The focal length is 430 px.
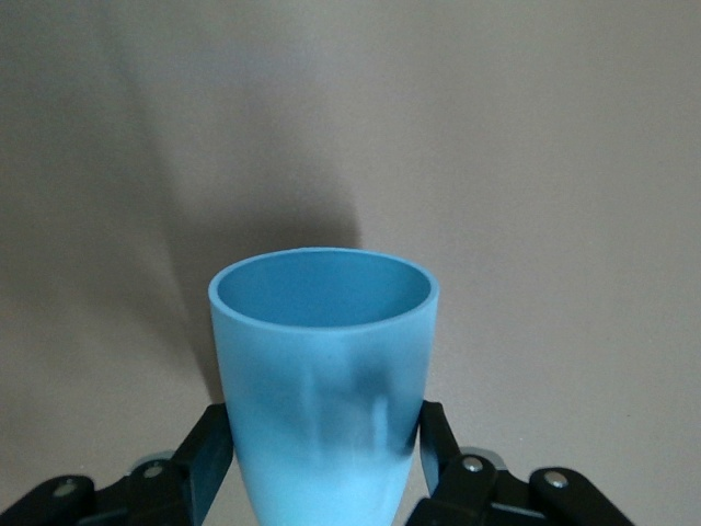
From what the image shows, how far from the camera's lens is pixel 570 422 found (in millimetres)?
244

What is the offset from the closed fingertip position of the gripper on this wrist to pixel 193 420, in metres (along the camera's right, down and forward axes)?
(-0.061, 0.010, 0.025)

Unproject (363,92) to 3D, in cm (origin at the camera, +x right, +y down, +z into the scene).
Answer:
(0.4, -7.7, 19.0)

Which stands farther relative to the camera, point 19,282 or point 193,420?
point 193,420

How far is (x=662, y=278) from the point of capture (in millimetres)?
247

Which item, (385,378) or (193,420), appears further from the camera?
(193,420)

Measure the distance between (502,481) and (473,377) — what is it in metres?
0.12

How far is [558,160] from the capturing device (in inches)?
8.62

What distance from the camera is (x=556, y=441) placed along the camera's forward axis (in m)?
0.24

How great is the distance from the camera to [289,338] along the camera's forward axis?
0.11 meters

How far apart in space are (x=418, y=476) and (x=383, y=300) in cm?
11.1

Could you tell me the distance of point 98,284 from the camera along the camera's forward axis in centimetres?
17.2

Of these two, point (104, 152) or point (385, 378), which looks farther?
point (104, 152)

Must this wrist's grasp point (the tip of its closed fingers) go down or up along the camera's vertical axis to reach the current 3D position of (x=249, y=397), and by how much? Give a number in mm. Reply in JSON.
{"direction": "up", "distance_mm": 21}

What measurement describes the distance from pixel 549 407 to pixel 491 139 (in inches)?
5.98

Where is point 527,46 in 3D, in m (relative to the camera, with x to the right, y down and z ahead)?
(0.086, -0.107, 0.207)

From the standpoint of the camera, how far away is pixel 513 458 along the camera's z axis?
9.33 inches

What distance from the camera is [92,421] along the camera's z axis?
178 millimetres

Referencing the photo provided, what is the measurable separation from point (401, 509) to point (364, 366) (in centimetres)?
14.6

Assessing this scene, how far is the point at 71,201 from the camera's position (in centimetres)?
16.6

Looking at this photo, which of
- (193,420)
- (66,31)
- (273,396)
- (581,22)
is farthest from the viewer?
(581,22)

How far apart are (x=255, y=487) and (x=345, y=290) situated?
7.7 centimetres

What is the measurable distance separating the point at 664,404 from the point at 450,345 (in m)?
0.16

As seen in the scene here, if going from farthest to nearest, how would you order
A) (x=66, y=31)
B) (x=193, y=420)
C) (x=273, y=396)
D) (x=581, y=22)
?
(x=581, y=22) → (x=193, y=420) → (x=66, y=31) → (x=273, y=396)

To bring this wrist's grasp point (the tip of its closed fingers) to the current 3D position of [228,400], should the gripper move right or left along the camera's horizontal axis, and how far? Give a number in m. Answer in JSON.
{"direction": "left", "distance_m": 0.030}

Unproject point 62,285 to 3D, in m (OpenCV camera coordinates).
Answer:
(-0.117, 0.008, 0.169)

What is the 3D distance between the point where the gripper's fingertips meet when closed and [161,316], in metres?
0.08
